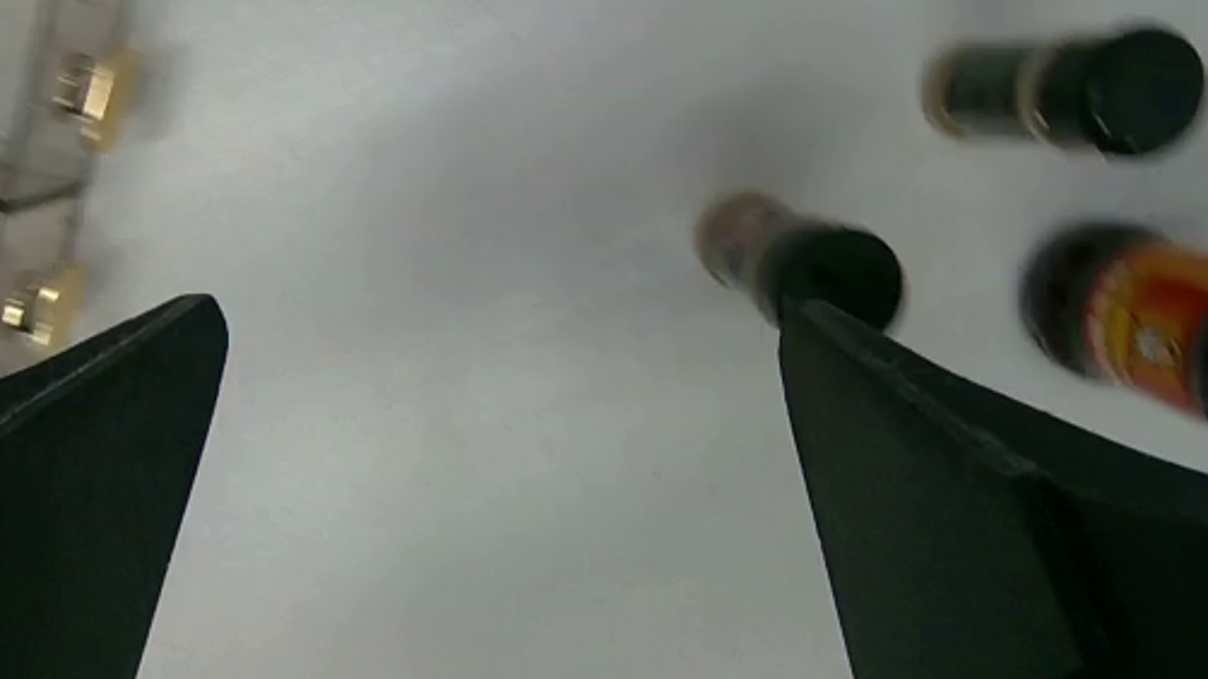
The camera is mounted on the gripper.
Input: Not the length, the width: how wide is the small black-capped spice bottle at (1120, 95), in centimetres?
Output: Approximately 3.4 cm.
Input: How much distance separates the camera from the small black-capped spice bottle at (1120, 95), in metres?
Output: Approximately 0.273 m.
